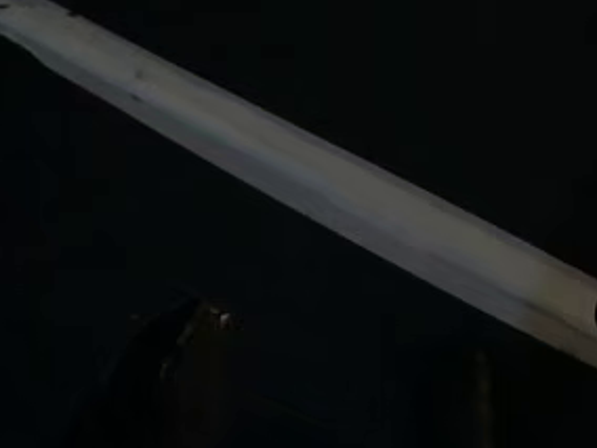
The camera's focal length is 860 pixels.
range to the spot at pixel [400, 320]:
630mm
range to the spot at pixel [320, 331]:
630mm
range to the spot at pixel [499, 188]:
637mm
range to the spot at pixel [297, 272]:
637mm
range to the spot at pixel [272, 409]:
624mm
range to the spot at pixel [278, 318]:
632mm
